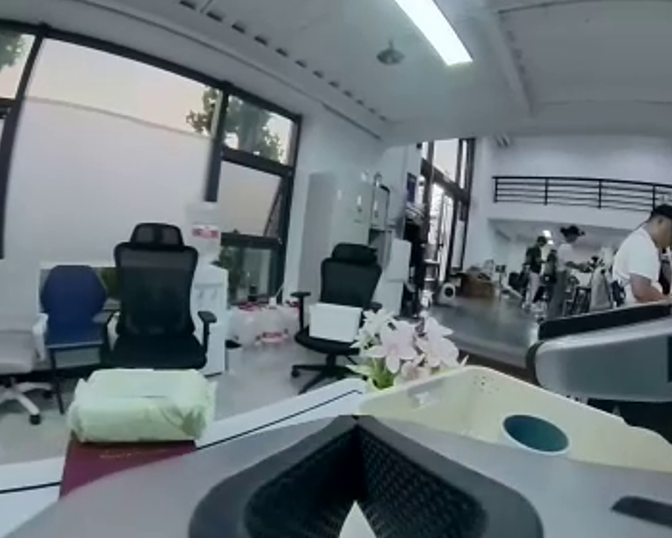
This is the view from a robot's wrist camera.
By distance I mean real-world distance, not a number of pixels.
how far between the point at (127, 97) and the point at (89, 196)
I'd say 0.88m.
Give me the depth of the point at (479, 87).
Close to 2.48m.
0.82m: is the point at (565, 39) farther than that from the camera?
Yes
